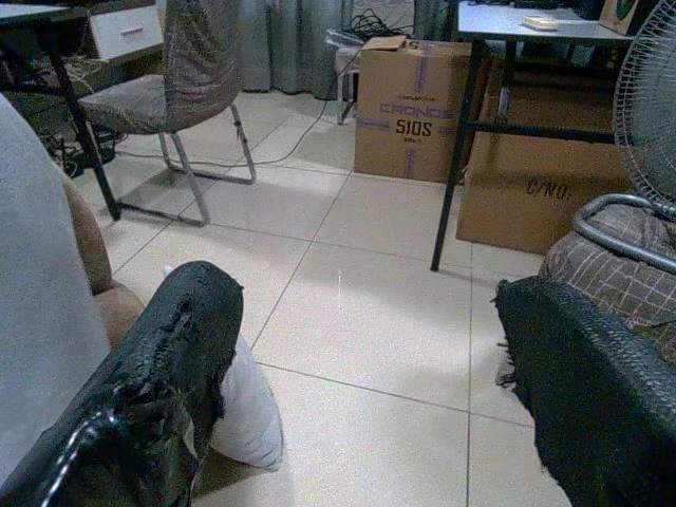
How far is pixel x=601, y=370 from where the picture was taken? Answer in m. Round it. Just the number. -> 0.07
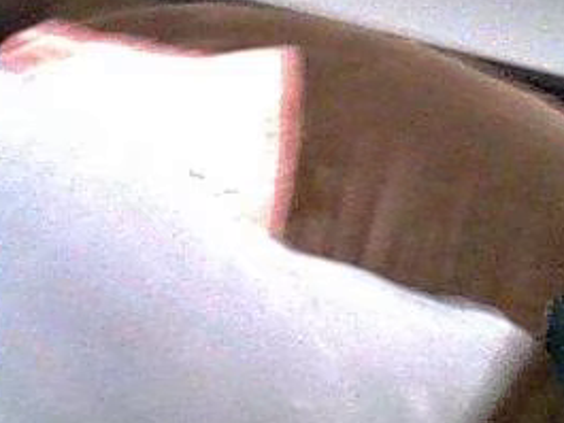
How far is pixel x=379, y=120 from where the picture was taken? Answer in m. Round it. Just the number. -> 0.88
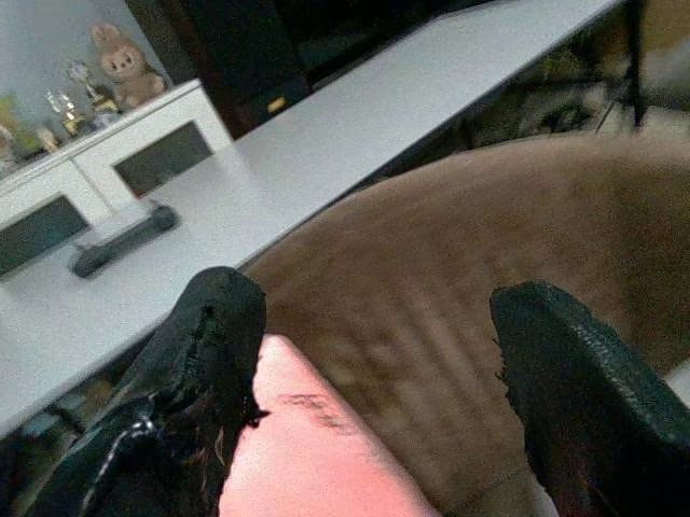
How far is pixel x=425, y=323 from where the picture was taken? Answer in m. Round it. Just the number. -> 0.49
